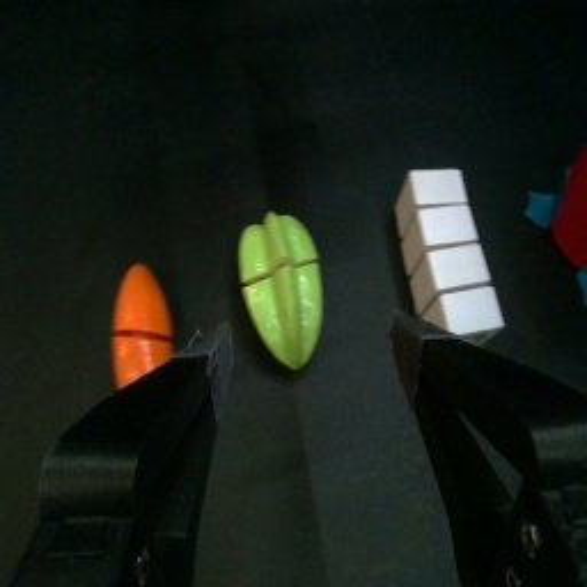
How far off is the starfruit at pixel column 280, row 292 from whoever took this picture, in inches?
8.5
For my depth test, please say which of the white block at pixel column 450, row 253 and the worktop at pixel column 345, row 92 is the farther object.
worktop
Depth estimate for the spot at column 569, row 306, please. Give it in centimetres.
25.9
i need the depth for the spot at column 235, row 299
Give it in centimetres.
25.0
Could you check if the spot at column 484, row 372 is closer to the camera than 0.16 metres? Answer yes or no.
yes
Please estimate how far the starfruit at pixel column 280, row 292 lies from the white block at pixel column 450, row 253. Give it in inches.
4.3
